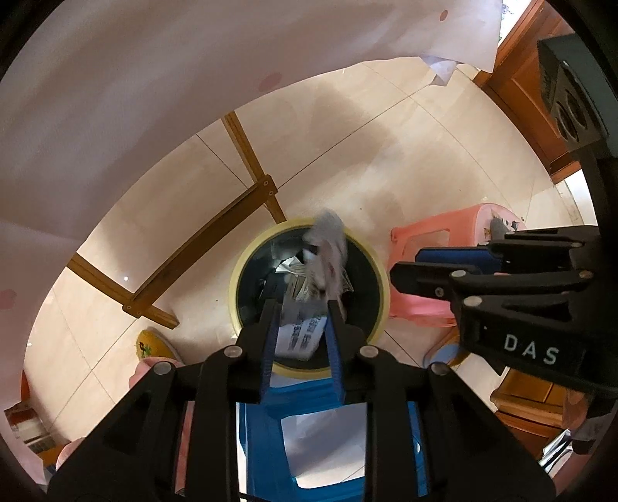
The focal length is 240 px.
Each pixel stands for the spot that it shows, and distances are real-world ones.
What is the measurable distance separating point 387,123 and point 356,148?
21.5 cm

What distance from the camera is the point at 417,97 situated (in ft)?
2.97

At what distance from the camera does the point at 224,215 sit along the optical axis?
0.45m

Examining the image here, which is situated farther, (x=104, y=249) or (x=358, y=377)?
(x=104, y=249)

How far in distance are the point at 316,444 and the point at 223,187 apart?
829mm

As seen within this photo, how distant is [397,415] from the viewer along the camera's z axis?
48 millimetres

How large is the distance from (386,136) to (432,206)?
0.32 m

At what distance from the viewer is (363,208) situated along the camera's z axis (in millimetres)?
721

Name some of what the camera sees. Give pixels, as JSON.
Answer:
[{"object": "wrapper", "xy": [328, 251]}, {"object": "yellow-rimmed bin", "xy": [380, 286]}, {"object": "printed white packet", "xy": [298, 334]}]

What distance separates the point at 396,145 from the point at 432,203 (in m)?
0.26

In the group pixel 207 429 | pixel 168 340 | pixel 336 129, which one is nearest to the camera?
pixel 207 429

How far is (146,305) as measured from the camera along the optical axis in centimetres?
45.6

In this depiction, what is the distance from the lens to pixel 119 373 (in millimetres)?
511

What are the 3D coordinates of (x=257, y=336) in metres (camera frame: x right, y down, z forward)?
(-0.018, 0.036, 0.088)

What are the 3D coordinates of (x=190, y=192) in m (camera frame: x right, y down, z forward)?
(-0.363, -0.171, 0.693)

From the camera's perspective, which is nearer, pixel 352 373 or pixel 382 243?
pixel 352 373

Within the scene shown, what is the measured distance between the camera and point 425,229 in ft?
1.90

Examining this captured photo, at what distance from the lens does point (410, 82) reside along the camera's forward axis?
0.93 meters
